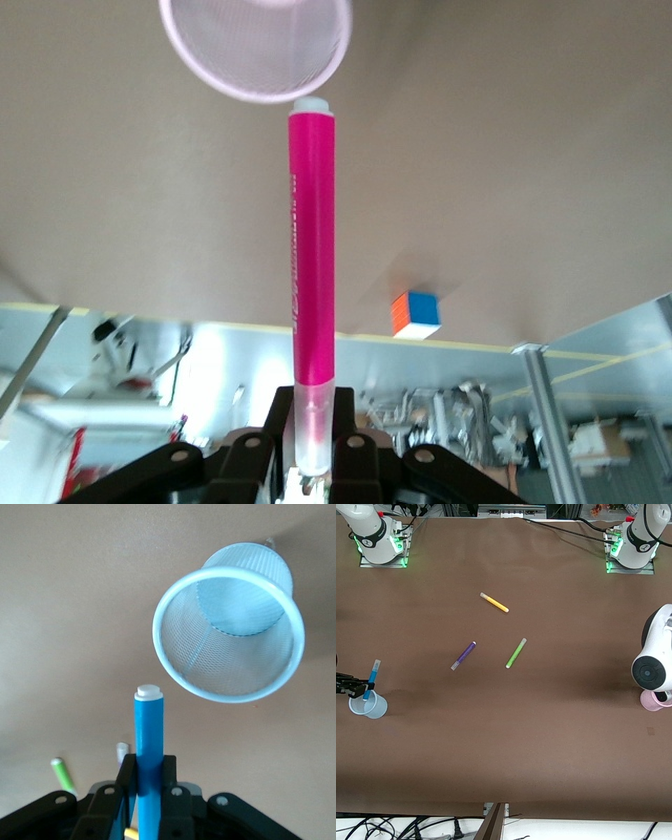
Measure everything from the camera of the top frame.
Report the longest visible dimension of the pink marker located at (312,264). A rough figure will do.
Answer:
0.13 metres
